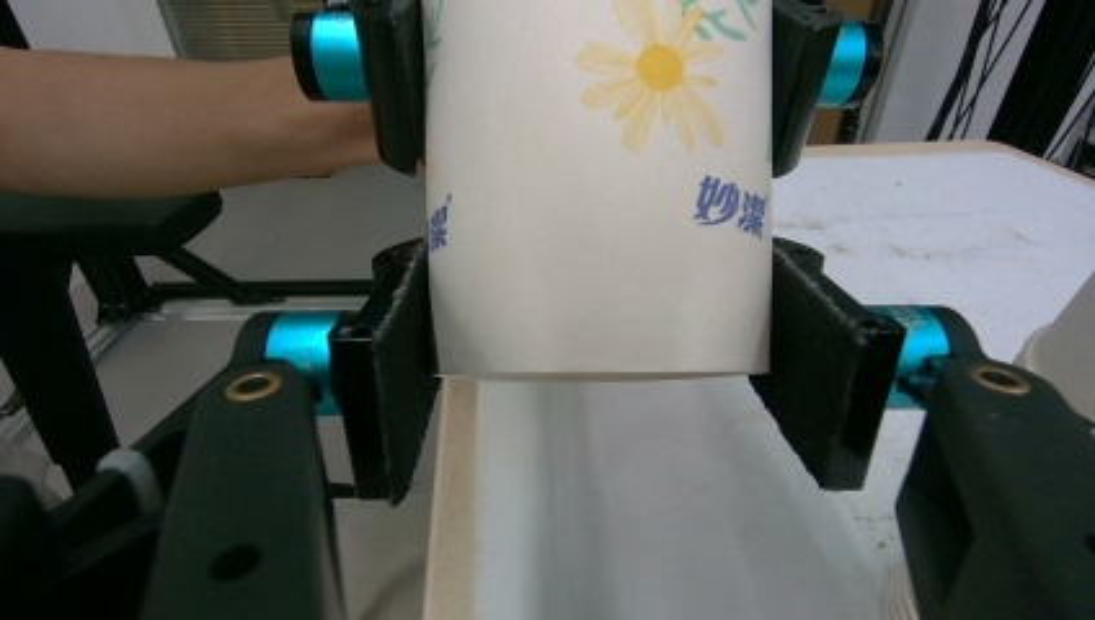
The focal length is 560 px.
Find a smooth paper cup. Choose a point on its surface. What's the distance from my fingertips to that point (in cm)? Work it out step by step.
Where the fingertips would meet: pixel (591, 342), depth ≈ 11.2 cm
Smooth paper cup: pixel (597, 148), depth ≈ 7.9 cm
Forward = object depth - fingertip depth = 7.9 - 11.2 = -3.3 cm
Right of the fingertips ≈ -0.2 cm
Down from the fingertips ≈ -2.9 cm
Distance = sqrt(forward^2 + right^2 + down^2) = sqrt((-3.3)^2 + (-0.2)^2 + (-2.9)^2) = 4.4 cm
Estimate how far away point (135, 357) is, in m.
1.258
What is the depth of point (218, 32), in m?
2.143
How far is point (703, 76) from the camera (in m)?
0.080
